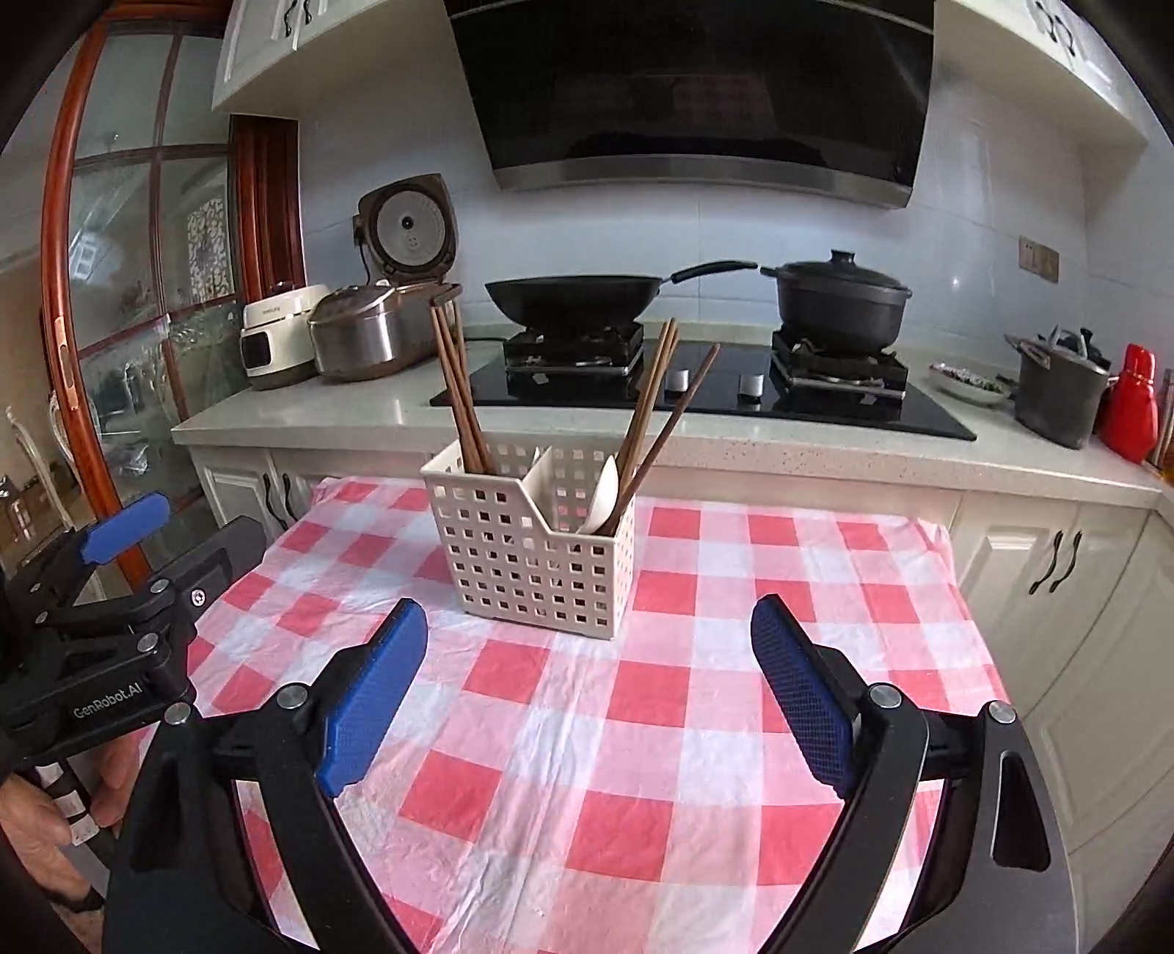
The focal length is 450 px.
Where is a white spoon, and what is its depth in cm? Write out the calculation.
Pixel: (605, 494)
Opposite edges: (590, 533), (616, 466)
Apparent size = √((616 - 590)² + (533 - 466)²) = 72 px
Real size ≈ 5.2 cm
Depth = focal length · real size / apparent size = 450 · 5.2 / 72 = 32.5 cm
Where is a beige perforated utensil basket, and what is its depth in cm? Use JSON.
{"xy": [519, 564], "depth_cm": 33.8}
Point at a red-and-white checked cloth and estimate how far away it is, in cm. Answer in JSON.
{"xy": [560, 793], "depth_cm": 24.0}
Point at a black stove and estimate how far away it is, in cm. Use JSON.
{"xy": [907, 409], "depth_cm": 55.7}
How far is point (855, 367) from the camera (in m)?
0.608
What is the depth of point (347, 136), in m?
0.874
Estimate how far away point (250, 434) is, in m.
0.658
